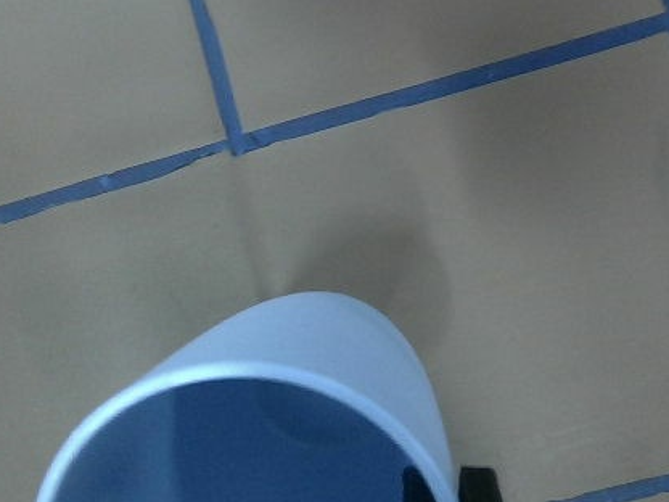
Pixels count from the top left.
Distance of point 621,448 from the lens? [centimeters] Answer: 37.5
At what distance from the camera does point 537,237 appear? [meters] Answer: 0.372
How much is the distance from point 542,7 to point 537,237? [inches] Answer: 4.5
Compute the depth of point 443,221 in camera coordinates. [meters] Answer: 0.379
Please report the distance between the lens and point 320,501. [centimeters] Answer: 21.8
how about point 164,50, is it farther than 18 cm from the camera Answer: Yes.
